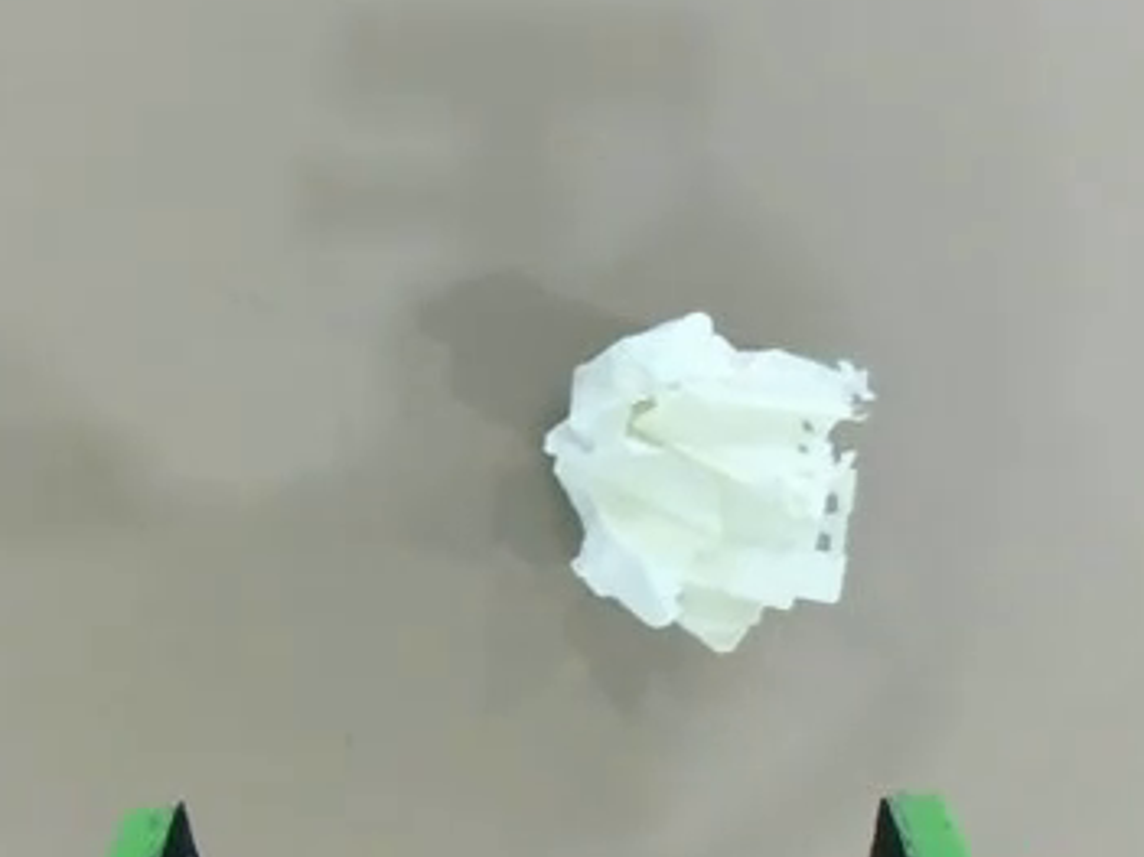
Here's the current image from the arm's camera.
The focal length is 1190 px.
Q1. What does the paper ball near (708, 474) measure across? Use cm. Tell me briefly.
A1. From the image, the width of the paper ball near (708, 474) is estimated at 6.6 centimetres.

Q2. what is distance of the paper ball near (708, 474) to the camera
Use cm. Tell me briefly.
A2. In this image, the depth of the paper ball near (708, 474) is roughly 23.8 centimetres.

